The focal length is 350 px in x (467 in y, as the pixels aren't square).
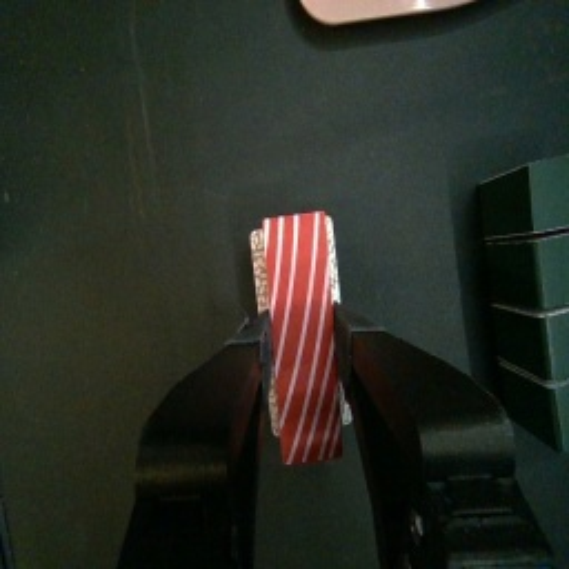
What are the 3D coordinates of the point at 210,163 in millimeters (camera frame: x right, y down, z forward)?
(-37, -44, 170)

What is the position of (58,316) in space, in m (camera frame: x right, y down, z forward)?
(-0.112, 0.012, 0.170)

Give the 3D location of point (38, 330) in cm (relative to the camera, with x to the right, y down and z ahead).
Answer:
(-12.1, 1.7, 17.0)

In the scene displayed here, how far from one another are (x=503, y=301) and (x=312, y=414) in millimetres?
97

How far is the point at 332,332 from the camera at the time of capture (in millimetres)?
139

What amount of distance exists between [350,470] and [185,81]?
0.164 metres

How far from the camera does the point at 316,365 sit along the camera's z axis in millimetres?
138

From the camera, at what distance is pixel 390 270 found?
0.557ft

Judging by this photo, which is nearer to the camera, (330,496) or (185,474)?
(185,474)

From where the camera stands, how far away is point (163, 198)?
0.557 feet

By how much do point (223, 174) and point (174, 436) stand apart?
11.7cm

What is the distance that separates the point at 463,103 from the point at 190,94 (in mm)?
134

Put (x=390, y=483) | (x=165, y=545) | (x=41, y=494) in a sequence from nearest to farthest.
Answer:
1. (x=165, y=545)
2. (x=390, y=483)
3. (x=41, y=494)

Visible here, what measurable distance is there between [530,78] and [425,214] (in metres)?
0.072

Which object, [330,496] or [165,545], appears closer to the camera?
[165,545]

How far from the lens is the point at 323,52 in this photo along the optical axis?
17.0 cm

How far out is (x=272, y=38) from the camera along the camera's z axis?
17.0cm

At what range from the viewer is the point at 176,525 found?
0.068 metres

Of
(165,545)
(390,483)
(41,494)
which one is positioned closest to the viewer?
(165,545)

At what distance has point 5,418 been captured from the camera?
0.169 m

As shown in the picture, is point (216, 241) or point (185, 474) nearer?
point (185, 474)

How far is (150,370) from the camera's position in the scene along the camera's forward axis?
170 millimetres

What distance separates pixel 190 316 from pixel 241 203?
4.8 cm
